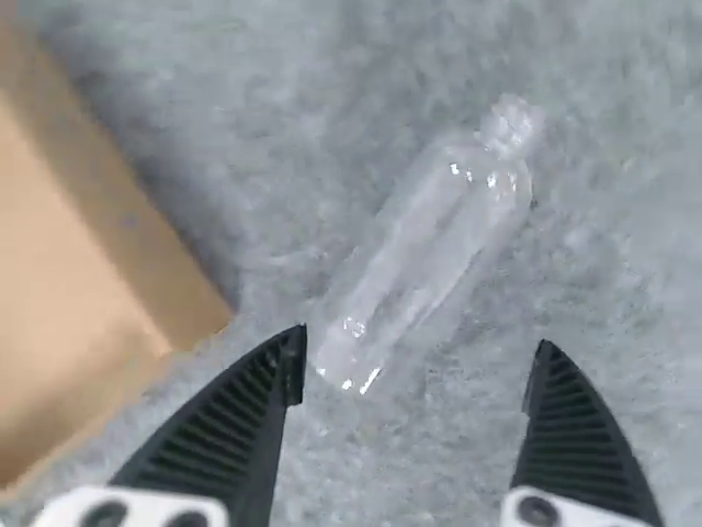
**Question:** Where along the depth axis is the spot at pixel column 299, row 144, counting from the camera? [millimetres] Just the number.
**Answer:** 202

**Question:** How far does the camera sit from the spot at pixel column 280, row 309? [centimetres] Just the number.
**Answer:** 21.0

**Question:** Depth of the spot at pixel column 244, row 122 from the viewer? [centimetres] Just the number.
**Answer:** 20.5

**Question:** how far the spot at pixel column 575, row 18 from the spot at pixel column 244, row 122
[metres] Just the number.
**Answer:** 0.133

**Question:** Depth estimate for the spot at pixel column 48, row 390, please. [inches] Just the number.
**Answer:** 9.4

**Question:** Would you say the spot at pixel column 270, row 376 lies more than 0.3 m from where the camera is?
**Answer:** no

